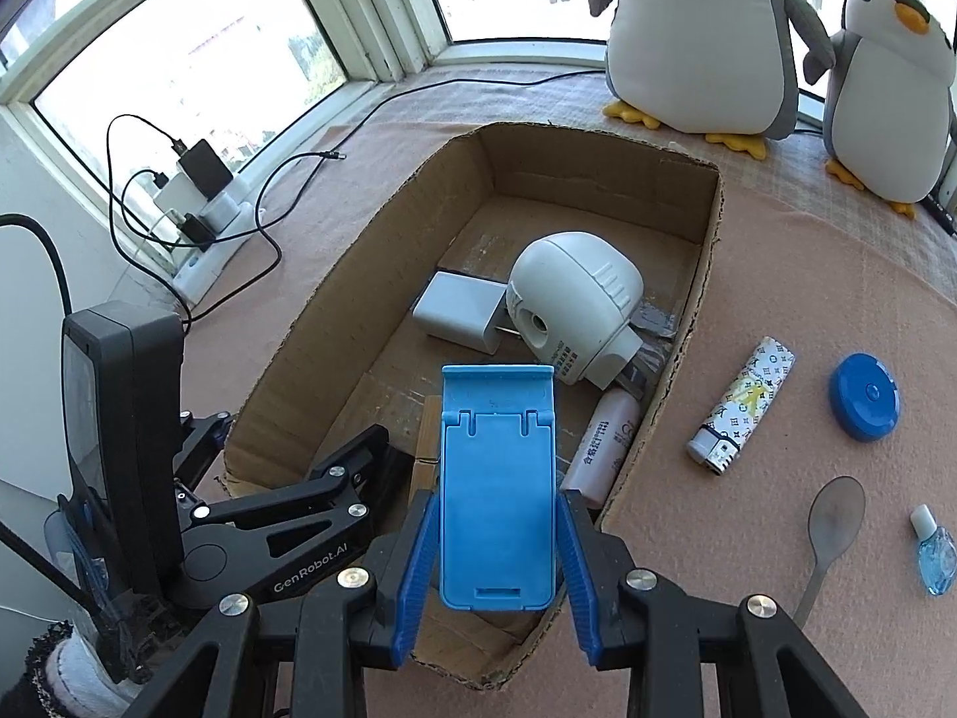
> Planning a pinch grasp on the phone stand near (498, 486): how wide is it?
36 millimetres
> I want to know how far the spoon near (835, 532) is from the camera.
139 millimetres
> Of the phone stand near (498, 486) and the lighter near (742, 407), which sits deeper in the scene?
The lighter
